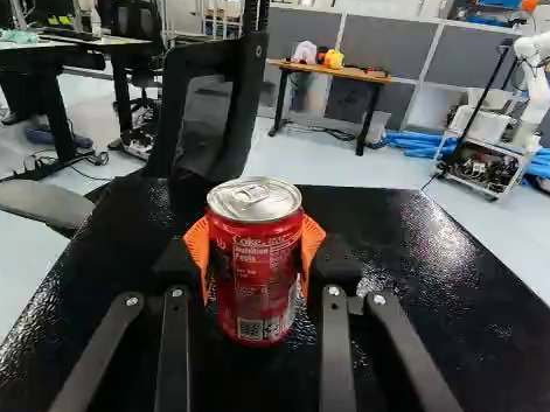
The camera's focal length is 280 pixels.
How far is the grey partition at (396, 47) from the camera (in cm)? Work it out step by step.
Real span ≈ 75.9 cm
Edge pixels: (343, 40), (427, 52)
Span in the image = sqrt((427 - 343)^2 + (52 - 40)^2) = 85 px
Depth = focal length * real span / span in the image = 280 * 75.9 / 85 = 250.0 cm
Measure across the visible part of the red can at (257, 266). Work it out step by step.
Real span ≈ 11.1 cm
Edge pixels: (253, 178), (262, 344)
Span in the image = sqrt((262 - 253)^2 + (344 - 178)^2) = 166 px
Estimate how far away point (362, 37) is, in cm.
254.6
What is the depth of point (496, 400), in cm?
18.6
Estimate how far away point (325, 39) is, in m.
2.638
